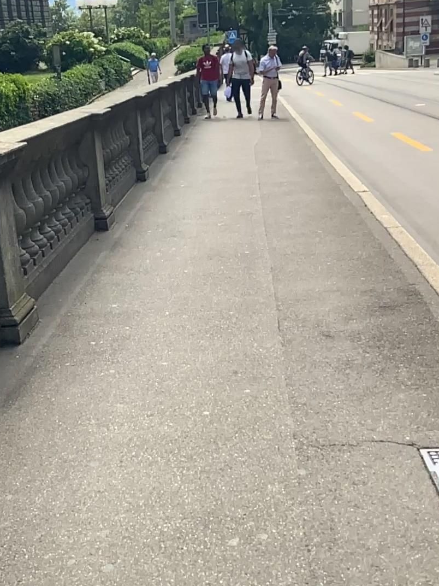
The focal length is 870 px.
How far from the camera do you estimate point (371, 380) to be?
434cm

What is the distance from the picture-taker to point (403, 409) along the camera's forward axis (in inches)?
156

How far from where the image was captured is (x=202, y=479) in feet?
11.1

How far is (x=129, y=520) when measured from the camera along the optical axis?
10.1ft

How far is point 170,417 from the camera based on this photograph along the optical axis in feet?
13.0

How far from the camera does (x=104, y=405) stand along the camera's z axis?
13.4ft

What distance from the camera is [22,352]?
15.5 ft

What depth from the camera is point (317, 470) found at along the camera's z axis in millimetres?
3432
